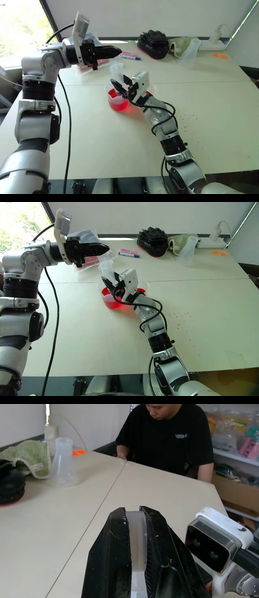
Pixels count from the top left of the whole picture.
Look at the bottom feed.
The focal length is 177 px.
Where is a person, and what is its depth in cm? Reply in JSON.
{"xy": [165, 430], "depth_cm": 96.1}
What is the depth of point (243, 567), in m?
0.142
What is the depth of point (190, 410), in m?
0.907
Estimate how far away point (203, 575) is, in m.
0.170
